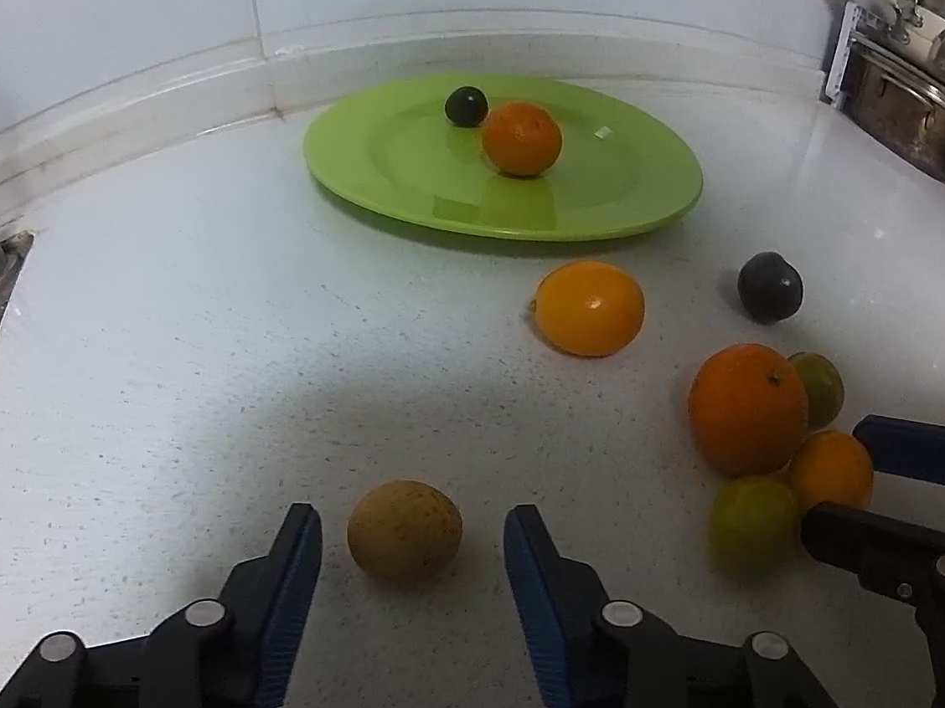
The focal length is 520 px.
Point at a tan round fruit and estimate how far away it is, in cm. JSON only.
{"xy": [404, 532], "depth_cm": 11.3}
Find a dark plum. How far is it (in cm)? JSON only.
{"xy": [467, 105], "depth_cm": 27.2}
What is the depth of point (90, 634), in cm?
11.2
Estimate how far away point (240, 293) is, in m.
0.200
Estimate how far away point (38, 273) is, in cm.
22.9
